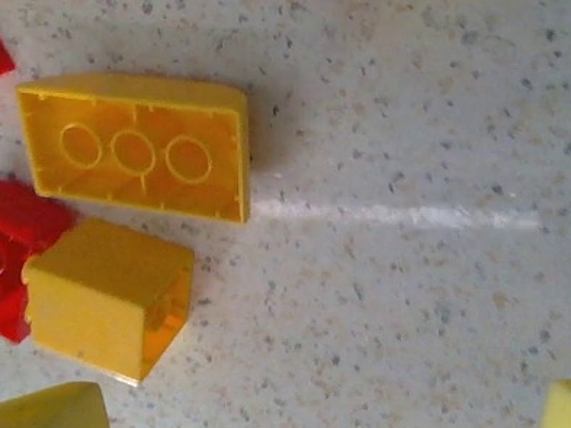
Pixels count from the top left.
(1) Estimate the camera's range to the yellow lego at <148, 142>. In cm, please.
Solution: about 14.4 centimeters
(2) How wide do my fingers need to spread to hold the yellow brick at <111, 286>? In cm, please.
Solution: about 5.1 centimeters
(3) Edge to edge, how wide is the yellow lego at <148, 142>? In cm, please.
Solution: about 3.5 centimeters
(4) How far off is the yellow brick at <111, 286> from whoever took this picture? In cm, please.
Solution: about 16.3 centimeters
